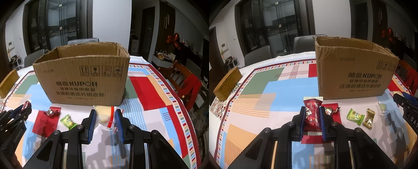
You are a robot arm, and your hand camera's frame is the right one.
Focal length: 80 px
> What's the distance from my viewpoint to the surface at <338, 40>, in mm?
227 millimetres
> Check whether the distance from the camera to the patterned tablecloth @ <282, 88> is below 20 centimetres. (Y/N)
N
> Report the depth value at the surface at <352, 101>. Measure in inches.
8.4 inches
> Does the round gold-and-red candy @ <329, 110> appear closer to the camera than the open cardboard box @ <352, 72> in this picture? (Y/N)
N
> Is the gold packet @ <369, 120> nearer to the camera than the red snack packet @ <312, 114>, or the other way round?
the red snack packet
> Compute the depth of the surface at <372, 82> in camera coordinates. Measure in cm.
16.6 centimetres
